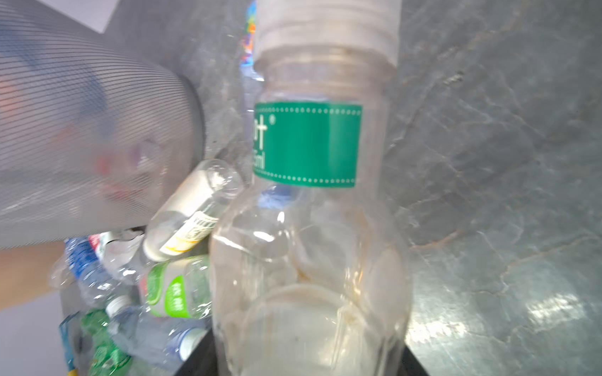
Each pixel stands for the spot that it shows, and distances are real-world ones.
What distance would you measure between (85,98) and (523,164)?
1.102ft

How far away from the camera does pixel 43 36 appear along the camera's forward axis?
184mm

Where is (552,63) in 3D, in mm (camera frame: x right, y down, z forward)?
(153, -71, 147)

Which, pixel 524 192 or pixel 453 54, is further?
pixel 453 54

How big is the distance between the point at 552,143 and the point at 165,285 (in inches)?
13.45

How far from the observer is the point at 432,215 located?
177mm

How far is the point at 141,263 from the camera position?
347 millimetres

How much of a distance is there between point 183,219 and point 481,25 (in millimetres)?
292

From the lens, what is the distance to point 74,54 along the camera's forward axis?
0.20m

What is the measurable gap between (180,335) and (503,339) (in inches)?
11.67

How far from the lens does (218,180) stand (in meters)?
0.24

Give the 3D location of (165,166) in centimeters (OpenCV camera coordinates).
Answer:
(-15.7, -2.3, 27.4)

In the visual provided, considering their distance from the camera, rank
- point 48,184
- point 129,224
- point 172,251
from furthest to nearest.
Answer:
1. point 129,224
2. point 172,251
3. point 48,184

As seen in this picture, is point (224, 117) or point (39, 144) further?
point (224, 117)

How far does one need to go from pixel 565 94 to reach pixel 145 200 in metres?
0.37

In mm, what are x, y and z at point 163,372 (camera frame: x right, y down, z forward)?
(-207, 261, 355)

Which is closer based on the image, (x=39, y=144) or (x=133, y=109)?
(x=39, y=144)

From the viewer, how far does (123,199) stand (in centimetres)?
25.5

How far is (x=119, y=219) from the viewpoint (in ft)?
0.89

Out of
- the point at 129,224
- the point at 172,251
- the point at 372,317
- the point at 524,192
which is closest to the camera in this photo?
the point at 372,317

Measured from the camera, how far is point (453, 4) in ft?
0.57

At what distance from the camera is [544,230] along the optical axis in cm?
14.7

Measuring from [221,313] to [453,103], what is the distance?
0.19 m
